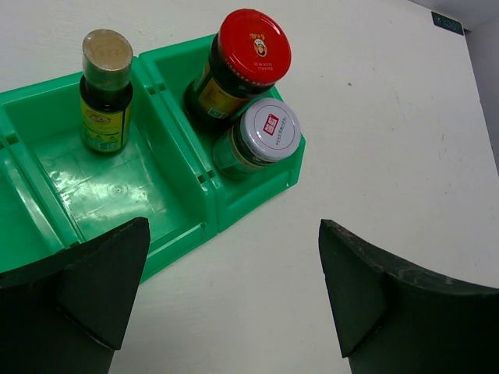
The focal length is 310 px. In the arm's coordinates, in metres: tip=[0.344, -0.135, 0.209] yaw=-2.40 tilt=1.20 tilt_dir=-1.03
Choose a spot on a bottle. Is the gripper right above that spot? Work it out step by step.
Bottle: pixel (106, 89)
Where the gripper would land: (163, 246)
Offset right in the image ~ -0.064 m
Offset up in the image ~ 0.091 m
Image right, in the arm's axes = (cos(yaw), sin(yaw)) = (cos(-2.40), sin(-2.40)) = (-0.737, -0.675)
Image up, in the arm's axes = (-sin(yaw), cos(yaw)) = (0.675, -0.737)
Move = offset right * image right + offset up * image up = -0.064 * (-0.737, -0.675) + 0.091 * (0.675, -0.737) = (0.109, -0.024) m
New position = tip + move = (0.344, -0.135) + (0.109, -0.024) = (0.453, -0.159) m
Distance to move = sqrt(0.109**2 + (-0.024)**2) = 0.112 m
Lined up (within 0.02 m)? 0.112 >= 0.02, so no
